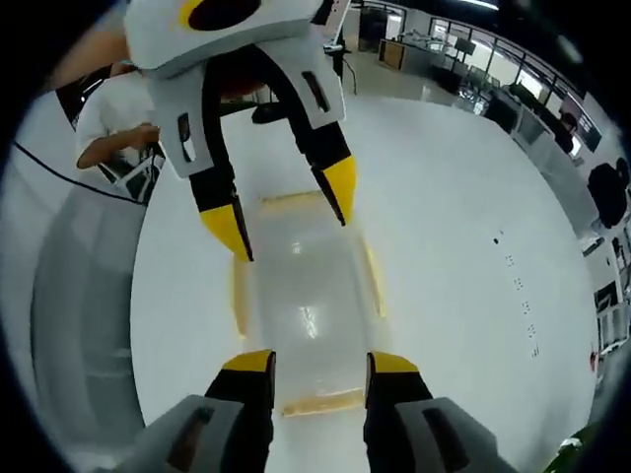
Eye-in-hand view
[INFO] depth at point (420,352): 19.0 centimetres
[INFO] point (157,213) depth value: 28.5 centimetres
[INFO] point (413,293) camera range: 22.1 centimetres
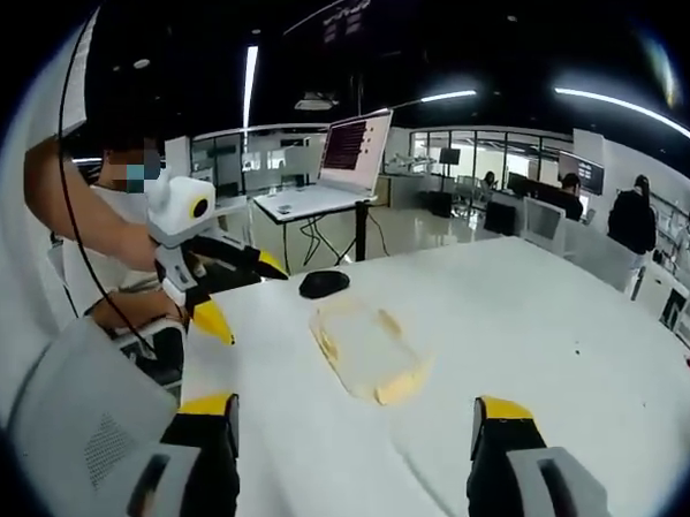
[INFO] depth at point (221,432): 6.2 centimetres
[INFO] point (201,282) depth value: 22.1 centimetres
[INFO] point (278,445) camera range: 18.5 centimetres
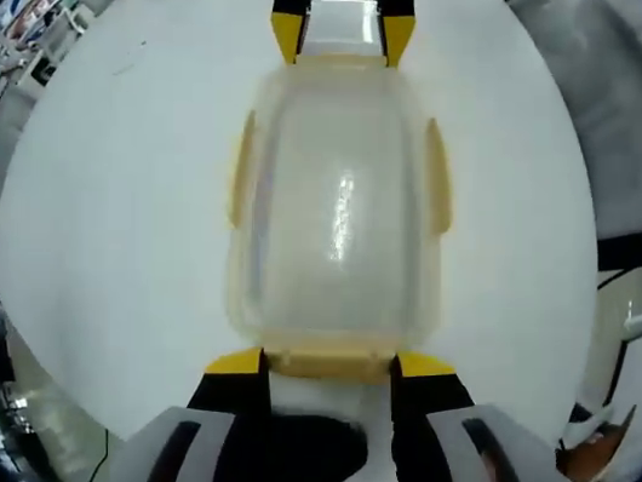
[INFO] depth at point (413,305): 15.2 centimetres
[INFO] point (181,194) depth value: 17.5 centimetres
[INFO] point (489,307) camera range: 14.7 centimetres
